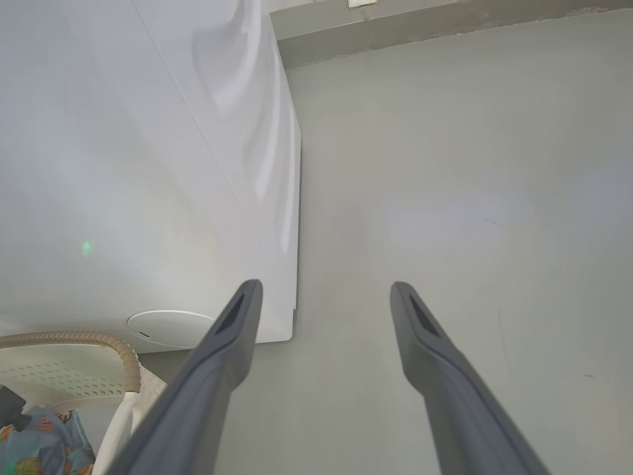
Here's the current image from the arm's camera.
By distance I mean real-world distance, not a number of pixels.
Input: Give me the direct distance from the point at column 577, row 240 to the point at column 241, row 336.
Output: 17.9 inches.
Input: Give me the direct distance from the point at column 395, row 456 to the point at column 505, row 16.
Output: 35.9 inches.
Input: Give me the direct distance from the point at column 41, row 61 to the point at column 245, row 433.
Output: 13.4 inches.
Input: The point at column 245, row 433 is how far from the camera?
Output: 12.9 inches.
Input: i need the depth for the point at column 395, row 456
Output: 11.5 inches.
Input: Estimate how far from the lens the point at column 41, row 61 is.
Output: 4.5 inches.
